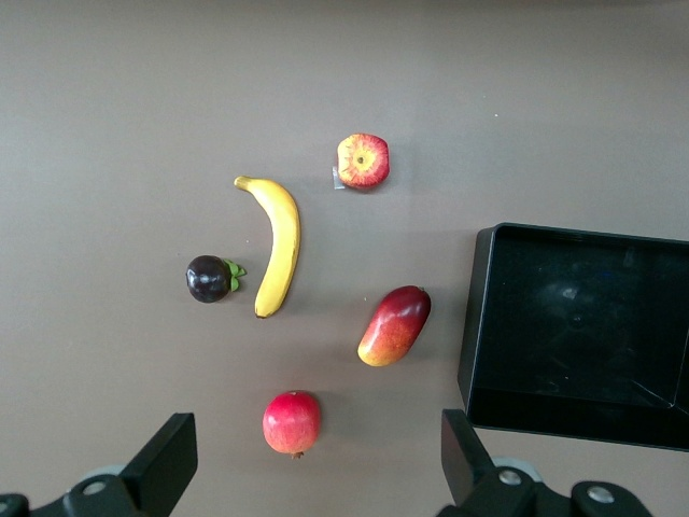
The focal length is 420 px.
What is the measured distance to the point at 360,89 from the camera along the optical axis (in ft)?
1.790

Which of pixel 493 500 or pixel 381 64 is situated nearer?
pixel 493 500

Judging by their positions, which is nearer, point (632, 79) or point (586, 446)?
point (632, 79)

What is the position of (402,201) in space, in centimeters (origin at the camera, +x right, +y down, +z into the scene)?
(7.3, -8.2, 55.9)

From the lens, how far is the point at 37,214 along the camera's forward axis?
0.582 m

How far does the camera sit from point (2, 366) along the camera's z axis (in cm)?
61.0

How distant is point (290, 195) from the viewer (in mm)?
552

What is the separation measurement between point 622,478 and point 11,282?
36.24 inches

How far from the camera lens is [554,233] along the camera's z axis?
0.494 m

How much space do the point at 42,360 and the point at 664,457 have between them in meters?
0.905

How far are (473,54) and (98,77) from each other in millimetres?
499

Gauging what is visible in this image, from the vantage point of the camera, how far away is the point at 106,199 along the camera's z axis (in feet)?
1.889

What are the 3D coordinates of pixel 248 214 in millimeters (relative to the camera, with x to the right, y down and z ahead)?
(-136, -66, 570)

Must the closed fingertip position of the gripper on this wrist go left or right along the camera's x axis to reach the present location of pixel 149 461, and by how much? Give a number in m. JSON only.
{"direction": "left", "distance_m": 0.046}

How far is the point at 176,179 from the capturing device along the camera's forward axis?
1.865 feet

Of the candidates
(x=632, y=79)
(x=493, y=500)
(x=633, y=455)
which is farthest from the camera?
(x=633, y=455)

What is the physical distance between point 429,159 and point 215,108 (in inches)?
11.53

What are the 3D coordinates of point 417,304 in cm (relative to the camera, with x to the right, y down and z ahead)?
(8.7, 5.1, 52.4)

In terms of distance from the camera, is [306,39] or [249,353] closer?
[306,39]

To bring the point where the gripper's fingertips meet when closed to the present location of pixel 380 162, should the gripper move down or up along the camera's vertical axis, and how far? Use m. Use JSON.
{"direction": "up", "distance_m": 0.182}

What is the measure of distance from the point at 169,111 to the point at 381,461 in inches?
22.50

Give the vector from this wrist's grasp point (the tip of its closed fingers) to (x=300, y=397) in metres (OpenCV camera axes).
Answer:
(-0.053, 0.120, 0.401)

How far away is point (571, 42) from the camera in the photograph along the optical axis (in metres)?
0.528

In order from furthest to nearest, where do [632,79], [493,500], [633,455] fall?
1. [633,455]
2. [632,79]
3. [493,500]

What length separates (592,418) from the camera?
1.731 feet

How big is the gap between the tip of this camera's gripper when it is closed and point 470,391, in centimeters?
37.4

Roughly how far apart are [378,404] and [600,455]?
32.4cm
